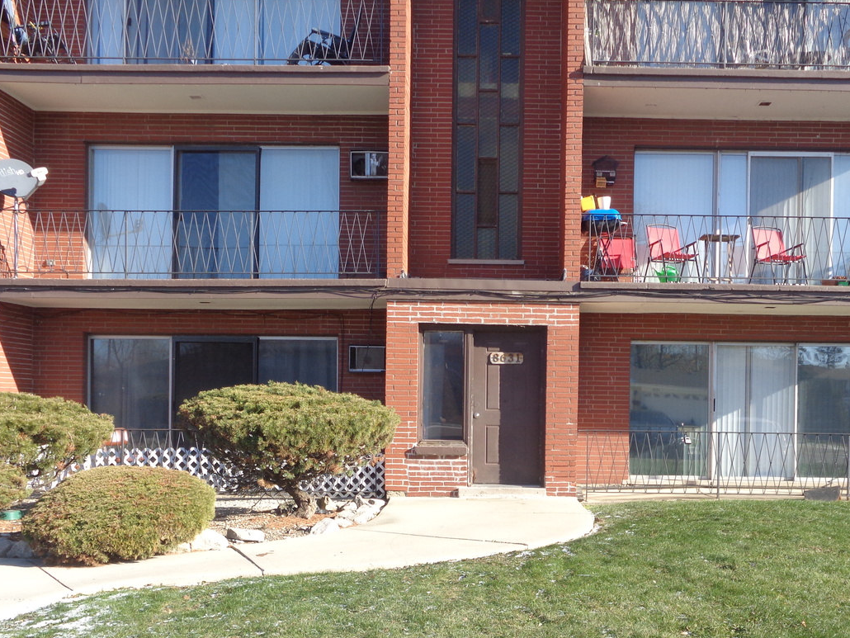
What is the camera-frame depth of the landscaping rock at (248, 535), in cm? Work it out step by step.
Edges: (226, 533), (265, 536)
Actual size parallel to the image plane ≈ 41.5 cm
Size in pixels = √((265 − 226)² + (536 − 533)²) = 39 px
Focal length ≈ 870 px
Distance from the camera = focal length × actual size ÷ size in pixels = 870 × 41.5 ÷ 39 = 925.8 cm
